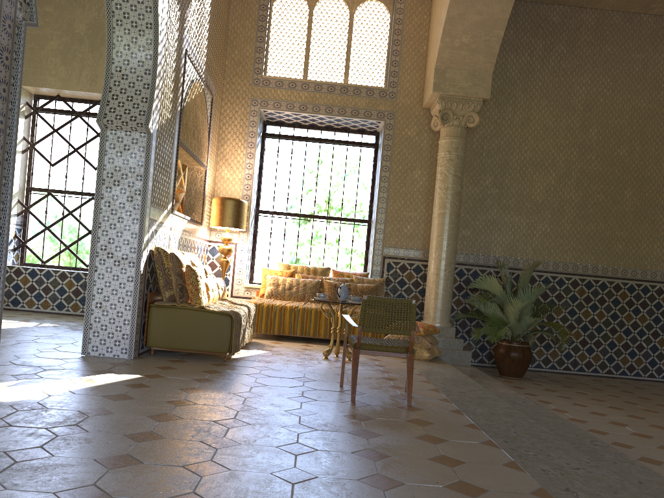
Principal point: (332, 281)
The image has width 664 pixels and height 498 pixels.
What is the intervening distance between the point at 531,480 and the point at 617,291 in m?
10.3

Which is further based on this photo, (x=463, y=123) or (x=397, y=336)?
(x=463, y=123)

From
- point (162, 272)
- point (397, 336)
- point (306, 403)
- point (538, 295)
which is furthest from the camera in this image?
point (538, 295)

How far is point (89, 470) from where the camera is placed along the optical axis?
3693 mm

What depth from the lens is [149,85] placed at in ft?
25.6

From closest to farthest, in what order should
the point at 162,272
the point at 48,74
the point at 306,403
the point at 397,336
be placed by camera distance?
the point at 306,403 < the point at 162,272 < the point at 397,336 < the point at 48,74

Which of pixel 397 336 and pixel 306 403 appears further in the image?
pixel 397 336

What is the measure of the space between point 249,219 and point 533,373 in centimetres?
720

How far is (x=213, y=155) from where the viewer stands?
486 inches

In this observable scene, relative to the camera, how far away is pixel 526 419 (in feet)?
20.9

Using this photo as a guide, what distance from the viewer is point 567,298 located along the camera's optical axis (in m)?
13.1

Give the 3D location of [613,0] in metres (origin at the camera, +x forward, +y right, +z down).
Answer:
(12.65, 6.19, -6.17)

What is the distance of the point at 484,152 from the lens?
13015mm

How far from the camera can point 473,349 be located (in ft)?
42.8

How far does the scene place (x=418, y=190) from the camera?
42.5 feet

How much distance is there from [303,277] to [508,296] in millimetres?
4264

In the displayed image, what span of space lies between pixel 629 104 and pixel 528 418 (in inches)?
387

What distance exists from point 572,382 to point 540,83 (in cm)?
669

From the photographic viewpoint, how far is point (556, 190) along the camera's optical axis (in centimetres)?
1308

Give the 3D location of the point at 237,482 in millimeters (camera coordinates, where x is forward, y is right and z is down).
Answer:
(3723, -612, 1304)

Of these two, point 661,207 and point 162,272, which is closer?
point 162,272

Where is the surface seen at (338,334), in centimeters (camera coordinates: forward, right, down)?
(986, 12, 91)

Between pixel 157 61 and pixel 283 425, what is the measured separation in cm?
536
